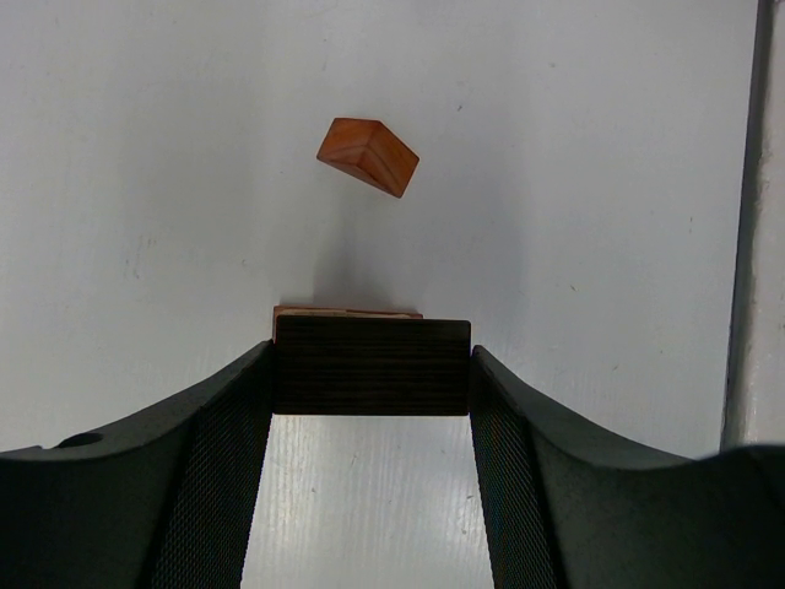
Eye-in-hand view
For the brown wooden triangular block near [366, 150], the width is 0.034 metres.
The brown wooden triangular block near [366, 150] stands 0.029 metres high.
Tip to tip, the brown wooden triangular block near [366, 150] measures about 0.059 metres.
